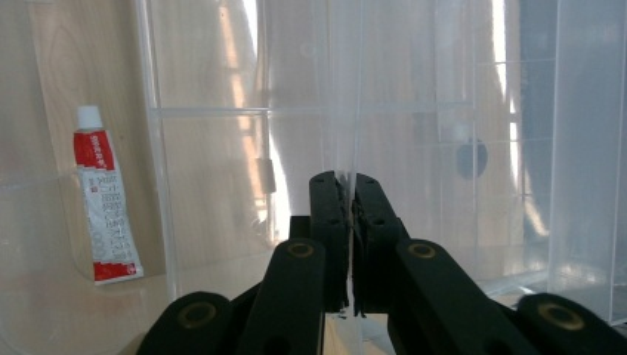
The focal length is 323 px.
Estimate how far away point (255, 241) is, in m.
0.295
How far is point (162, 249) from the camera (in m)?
0.267
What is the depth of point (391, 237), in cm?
7.9
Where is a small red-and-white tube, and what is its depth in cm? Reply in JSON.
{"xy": [102, 207], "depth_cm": 22.7}
